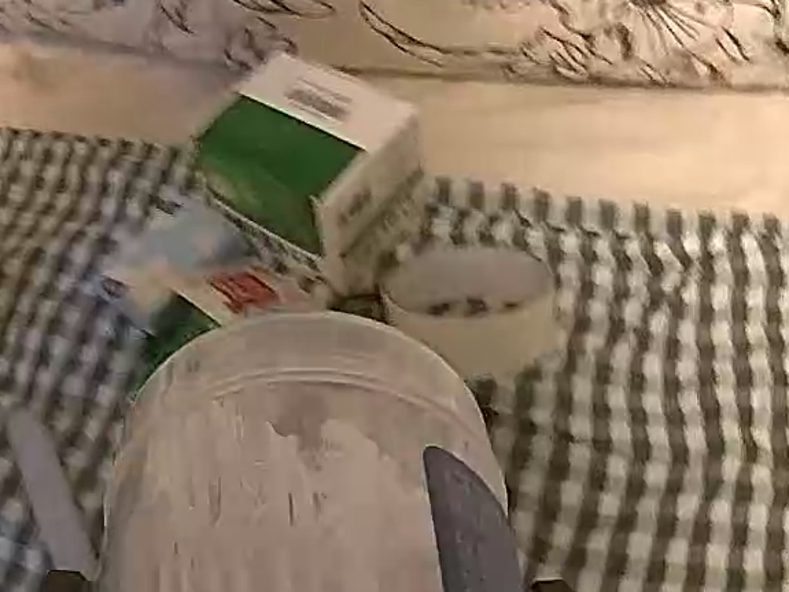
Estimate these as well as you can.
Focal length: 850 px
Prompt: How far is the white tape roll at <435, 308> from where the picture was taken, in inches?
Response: It's about 16.1 inches away.

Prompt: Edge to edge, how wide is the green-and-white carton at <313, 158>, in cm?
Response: I'd say 10.5 centimeters.

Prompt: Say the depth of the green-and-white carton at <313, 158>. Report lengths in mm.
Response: Its depth is about 390 millimeters.

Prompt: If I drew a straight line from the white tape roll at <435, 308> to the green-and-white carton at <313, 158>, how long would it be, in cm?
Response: About 9.3 centimeters apart.

